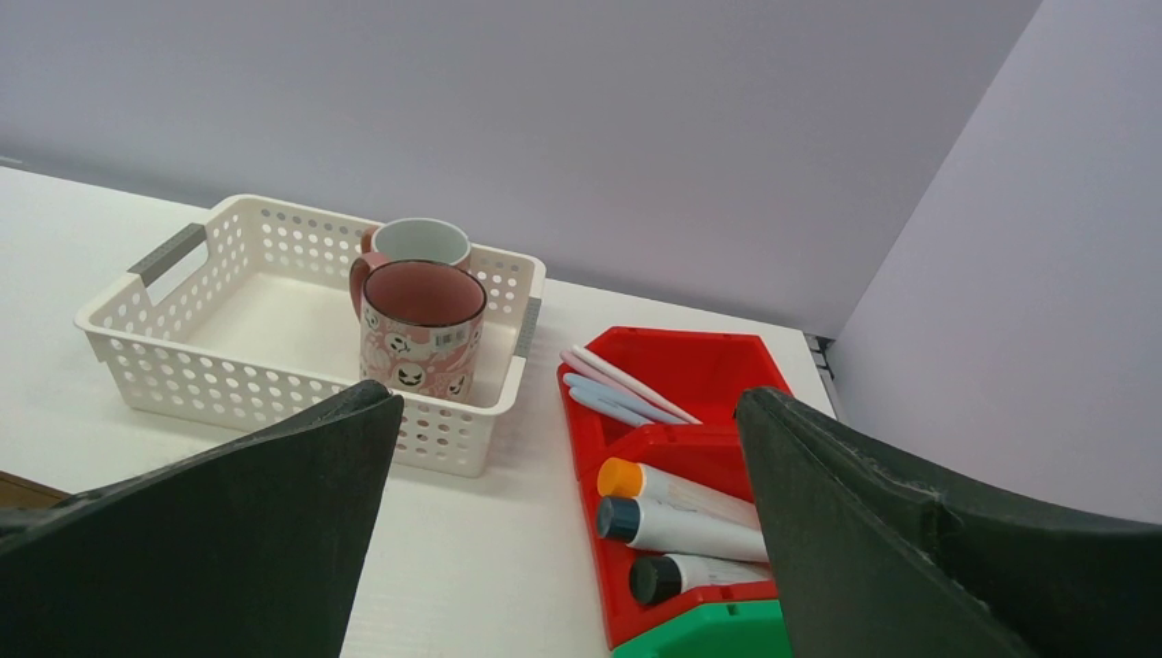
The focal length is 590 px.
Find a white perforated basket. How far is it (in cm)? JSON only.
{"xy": [259, 376], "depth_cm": 39.2}
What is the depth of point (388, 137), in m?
0.622
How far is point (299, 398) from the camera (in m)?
0.403
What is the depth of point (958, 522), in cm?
6.7
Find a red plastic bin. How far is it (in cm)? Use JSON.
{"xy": [684, 358], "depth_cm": 52.6}
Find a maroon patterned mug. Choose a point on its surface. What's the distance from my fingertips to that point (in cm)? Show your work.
Where the fingertips would meet: pixel (566, 399), depth ≈ 14.9 cm
Maroon patterned mug: pixel (421, 329), depth ≈ 38.7 cm
Ahead = object depth − fingertip depth = 38.7 − 14.9 = 23.8 cm
Right of the fingertips ≈ -9.9 cm
Down from the fingertips ≈ -1.6 cm
Straight-line distance = √(ahead² + right² + down²) = √(23.8² + (-9.9)² + (-1.6)²) = 25.8 cm
